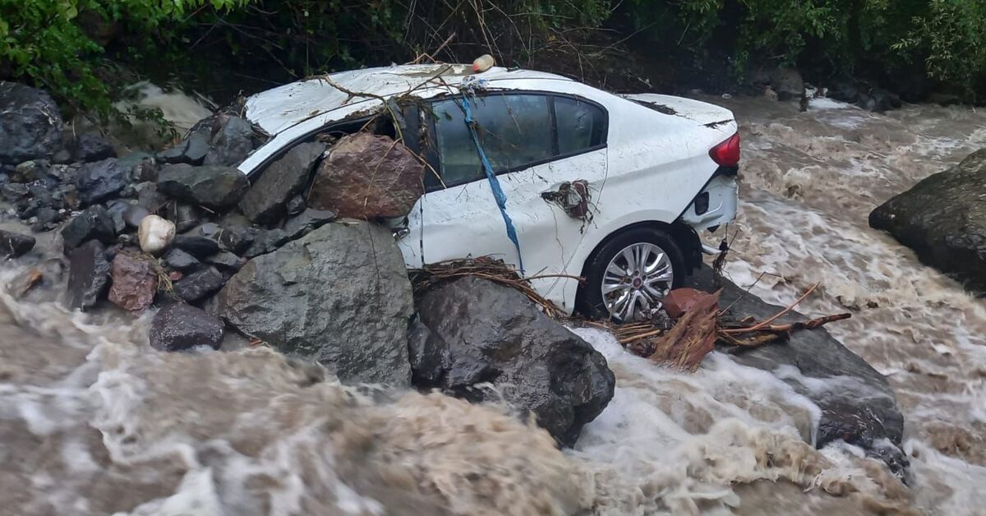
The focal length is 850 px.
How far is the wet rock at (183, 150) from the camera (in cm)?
491.0
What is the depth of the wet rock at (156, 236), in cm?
440.6
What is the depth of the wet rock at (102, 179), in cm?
479.7
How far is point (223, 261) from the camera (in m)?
4.45
